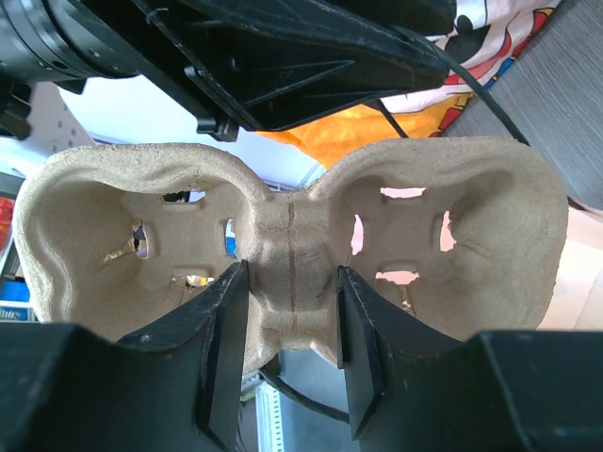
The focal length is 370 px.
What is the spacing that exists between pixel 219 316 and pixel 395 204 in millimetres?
114

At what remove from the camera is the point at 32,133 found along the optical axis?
239mm

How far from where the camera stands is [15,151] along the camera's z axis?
25.0 cm

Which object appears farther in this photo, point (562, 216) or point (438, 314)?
point (438, 314)

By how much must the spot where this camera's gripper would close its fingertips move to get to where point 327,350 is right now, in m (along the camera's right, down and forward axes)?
(0.013, 0.035, 0.006)

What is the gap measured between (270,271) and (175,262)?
2.62 inches

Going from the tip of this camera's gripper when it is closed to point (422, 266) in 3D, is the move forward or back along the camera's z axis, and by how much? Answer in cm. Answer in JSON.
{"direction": "forward", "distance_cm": 3.8}

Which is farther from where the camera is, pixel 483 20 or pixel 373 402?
pixel 483 20

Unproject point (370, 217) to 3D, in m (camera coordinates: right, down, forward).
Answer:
(0.033, -0.004, 0.179)

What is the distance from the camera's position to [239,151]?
829 mm

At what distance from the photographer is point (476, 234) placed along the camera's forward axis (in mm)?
172

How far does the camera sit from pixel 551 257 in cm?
14.4

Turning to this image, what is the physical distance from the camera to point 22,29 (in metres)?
0.145

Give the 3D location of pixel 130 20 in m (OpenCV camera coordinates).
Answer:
(-0.053, -0.063, 0.112)

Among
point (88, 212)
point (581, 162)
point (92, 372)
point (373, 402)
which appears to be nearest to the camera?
point (92, 372)

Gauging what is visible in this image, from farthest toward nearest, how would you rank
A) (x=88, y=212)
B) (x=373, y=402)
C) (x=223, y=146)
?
1. (x=223, y=146)
2. (x=88, y=212)
3. (x=373, y=402)

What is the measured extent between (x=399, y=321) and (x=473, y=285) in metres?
0.109

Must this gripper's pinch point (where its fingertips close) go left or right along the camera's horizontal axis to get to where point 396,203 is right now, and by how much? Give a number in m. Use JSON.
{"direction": "right", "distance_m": 0.047}

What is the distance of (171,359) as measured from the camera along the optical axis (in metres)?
0.056

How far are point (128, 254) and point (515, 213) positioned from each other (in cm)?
17.1

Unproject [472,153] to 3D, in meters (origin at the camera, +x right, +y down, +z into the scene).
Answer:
(0.059, -0.025, 0.128)

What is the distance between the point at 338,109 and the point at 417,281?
94 millimetres

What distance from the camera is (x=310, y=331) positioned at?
154mm

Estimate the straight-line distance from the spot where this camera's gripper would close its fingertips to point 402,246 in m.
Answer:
0.064

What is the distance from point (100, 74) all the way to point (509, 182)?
0.573 feet

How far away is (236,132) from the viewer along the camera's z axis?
169 mm

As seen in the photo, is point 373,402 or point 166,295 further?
point 166,295
